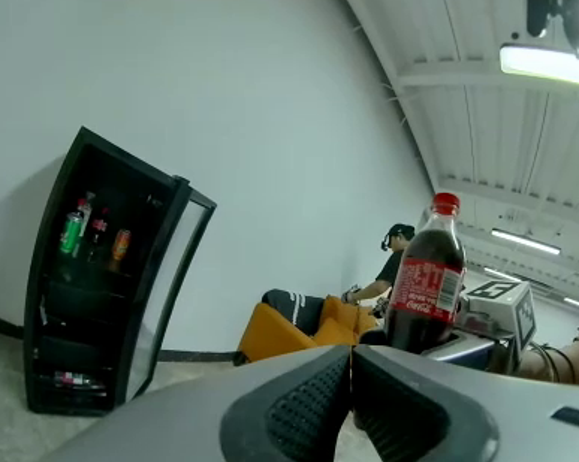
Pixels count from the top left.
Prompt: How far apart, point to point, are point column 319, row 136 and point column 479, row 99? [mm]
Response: About 1430 millimeters.

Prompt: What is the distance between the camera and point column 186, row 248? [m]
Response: About 1.047 meters.

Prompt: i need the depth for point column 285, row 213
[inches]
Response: About 58.7 inches.

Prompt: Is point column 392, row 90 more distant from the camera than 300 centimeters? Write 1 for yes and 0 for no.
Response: 0

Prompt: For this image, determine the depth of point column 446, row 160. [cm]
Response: About 227.6 centimeters.

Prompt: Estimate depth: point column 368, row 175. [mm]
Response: About 1890 millimeters.

